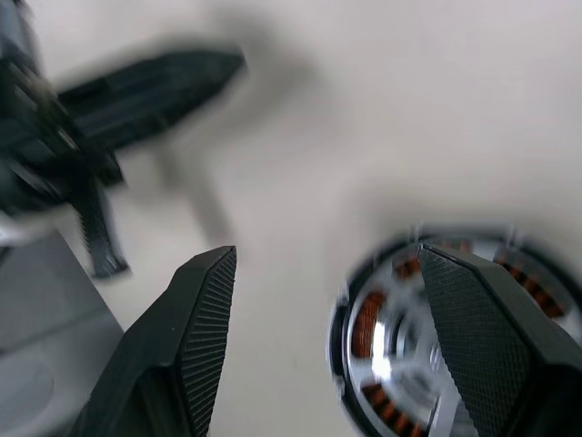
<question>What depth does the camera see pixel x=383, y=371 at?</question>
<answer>13.3 cm</answer>
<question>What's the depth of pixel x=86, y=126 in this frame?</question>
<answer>14.0 cm</answer>
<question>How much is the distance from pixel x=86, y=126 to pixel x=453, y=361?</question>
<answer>15.1 cm</answer>
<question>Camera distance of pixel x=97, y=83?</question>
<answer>14.0 cm</answer>
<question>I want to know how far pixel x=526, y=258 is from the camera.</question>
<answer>11.6 cm</answer>
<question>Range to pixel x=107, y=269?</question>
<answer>16.1 cm</answer>
